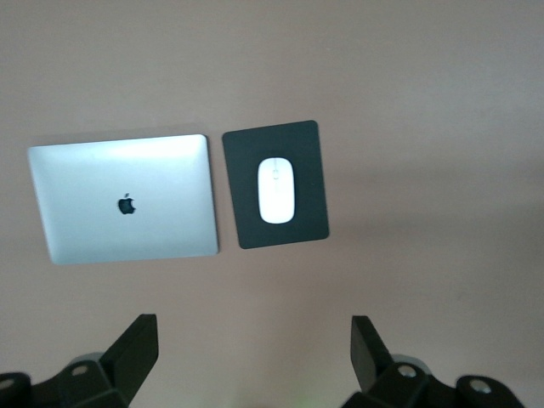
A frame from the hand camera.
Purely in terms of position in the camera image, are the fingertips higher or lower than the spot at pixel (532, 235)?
Lower.
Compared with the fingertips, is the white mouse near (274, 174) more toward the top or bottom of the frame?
Top.
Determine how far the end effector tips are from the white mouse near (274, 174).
40.7 cm.
